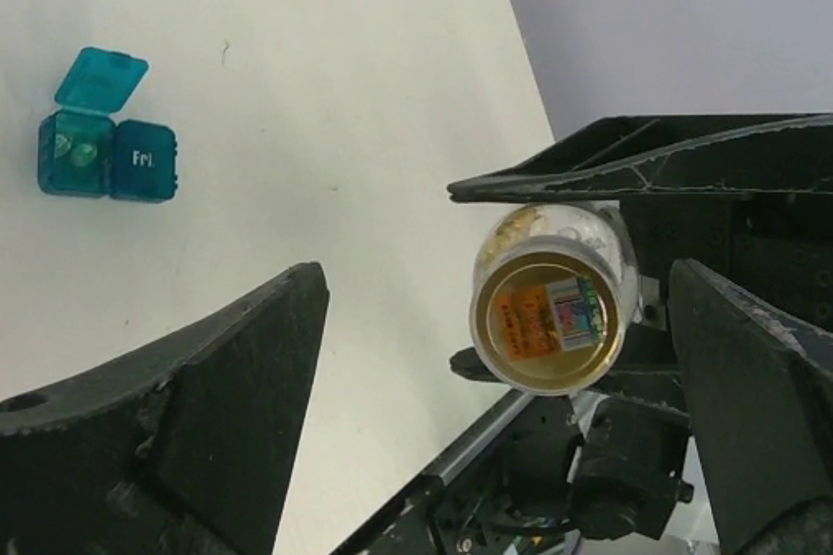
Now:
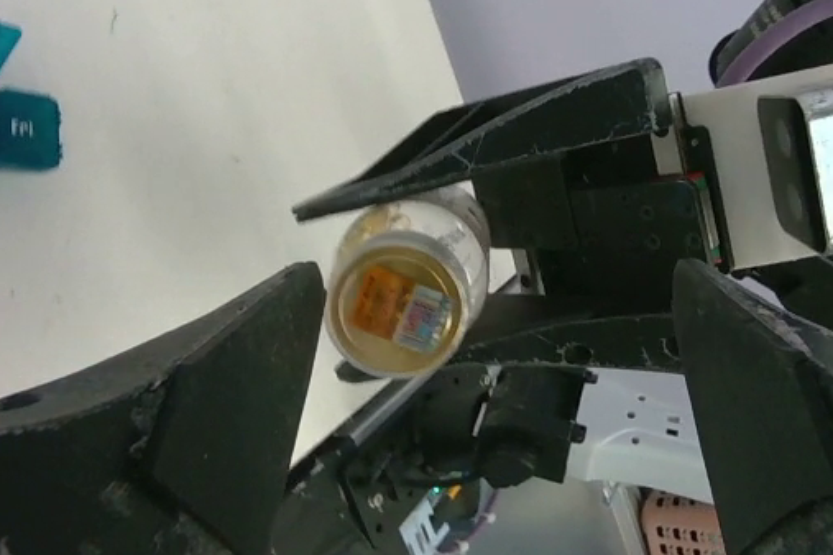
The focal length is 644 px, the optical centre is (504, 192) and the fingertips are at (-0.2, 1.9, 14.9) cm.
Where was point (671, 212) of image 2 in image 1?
out of view
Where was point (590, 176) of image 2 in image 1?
[757, 222]
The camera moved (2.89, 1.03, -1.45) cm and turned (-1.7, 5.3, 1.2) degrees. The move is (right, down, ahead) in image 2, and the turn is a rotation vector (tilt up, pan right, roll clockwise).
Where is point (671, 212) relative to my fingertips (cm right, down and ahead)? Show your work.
Same point in image 1: out of view, so can't triangulate
Depth ≈ 20.1 cm
Right of the camera = (x − centre x) × depth ÷ focal length = (671 − 504) × 20.1 ÷ 644 = 5.2 cm
Down from the camera = (y − centre y) × depth ÷ focal length = (212 − 192) × 20.1 ÷ 644 = 0.6 cm
From the fingertips = (right, down, depth) − fingertips = (5.2, 0.6, 20.1) − (-0.2, 1.9, 14.9) = (5.4, -1.3, 5.2) cm
Between the fingers? no
